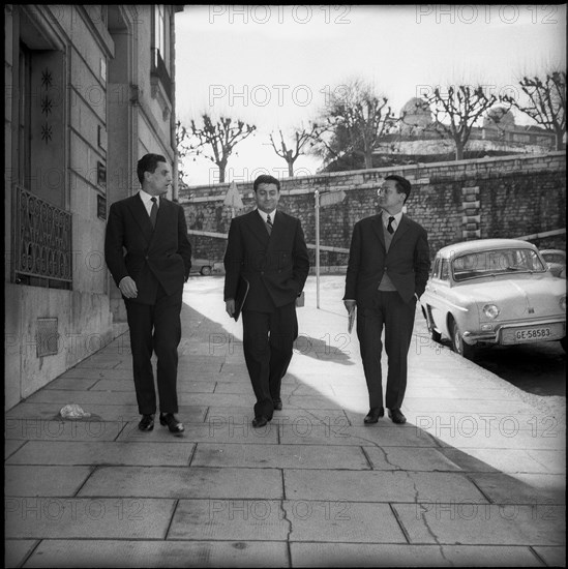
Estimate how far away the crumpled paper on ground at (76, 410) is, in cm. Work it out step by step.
Edges: (58, 414), (91, 414)
True size ≈ 25.2 cm
Size in the image = 91 - 58 = 33 px
Focal length ≈ 670 px
Distance = focal length · true size / size in the image = 670 · 25.2 / 33 = 511.6 cm
